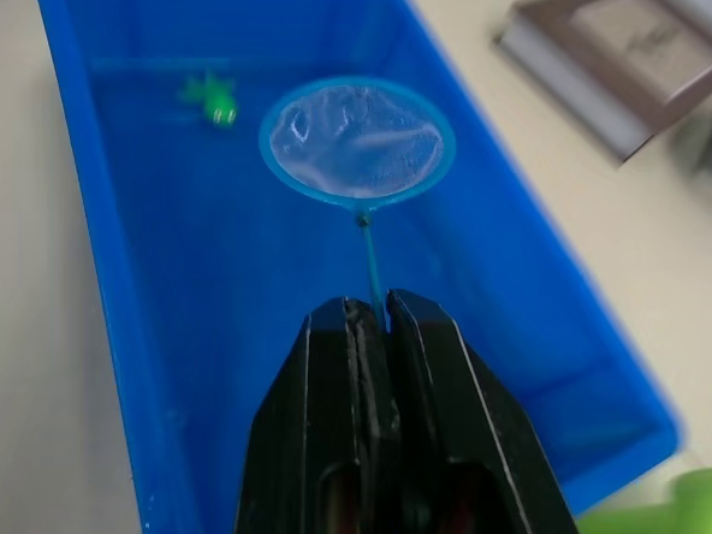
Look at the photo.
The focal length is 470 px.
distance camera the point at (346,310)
8.0 centimetres.

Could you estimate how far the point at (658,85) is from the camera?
40.7 centimetres.

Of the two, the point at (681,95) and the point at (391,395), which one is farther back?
The point at (681,95).

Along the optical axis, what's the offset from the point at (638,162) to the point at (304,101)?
-21.7 centimetres.

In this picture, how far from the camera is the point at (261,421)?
6.3 centimetres.

